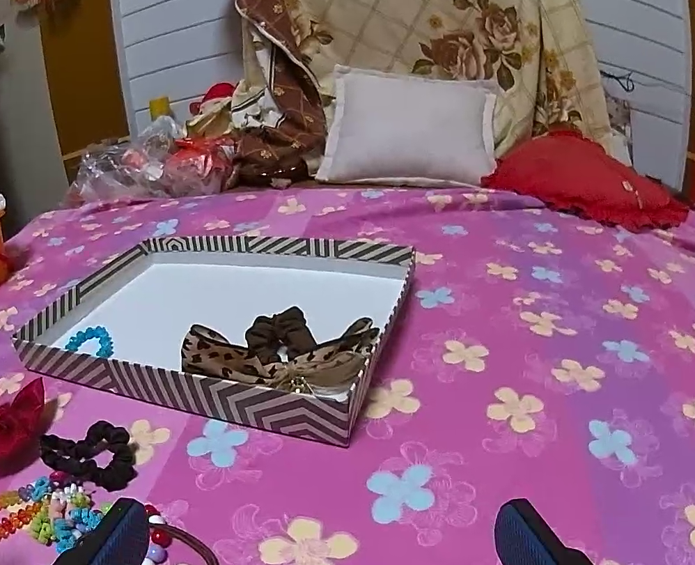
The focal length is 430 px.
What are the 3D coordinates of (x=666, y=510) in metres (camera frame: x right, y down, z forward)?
(0.192, 0.116, 0.174)

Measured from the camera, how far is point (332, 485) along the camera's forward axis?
211 millimetres

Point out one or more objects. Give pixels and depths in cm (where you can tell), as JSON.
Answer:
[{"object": "blue bead bracelet", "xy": [88, 336]}, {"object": "striped box", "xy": [241, 408], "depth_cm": 24.3}, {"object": "black scrunchie", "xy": [88, 453], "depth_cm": 22.7}]

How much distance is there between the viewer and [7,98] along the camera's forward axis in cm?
122.8

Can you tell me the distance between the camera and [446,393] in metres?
0.277

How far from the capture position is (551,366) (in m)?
0.299

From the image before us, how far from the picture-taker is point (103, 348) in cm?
33.1

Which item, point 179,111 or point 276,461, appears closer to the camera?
point 276,461

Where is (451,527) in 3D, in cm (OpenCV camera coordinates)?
(5.4, 11.8, 18.3)

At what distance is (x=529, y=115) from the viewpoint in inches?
38.72

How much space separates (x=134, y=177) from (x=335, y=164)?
0.488m

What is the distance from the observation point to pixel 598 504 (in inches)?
7.29

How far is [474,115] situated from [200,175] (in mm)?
675

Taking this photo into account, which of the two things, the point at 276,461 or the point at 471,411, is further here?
the point at 471,411

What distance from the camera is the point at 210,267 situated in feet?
1.568

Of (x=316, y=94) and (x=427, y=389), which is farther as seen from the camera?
(x=316, y=94)

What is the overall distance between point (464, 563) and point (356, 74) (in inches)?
45.17

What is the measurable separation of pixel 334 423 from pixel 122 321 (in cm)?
27.1
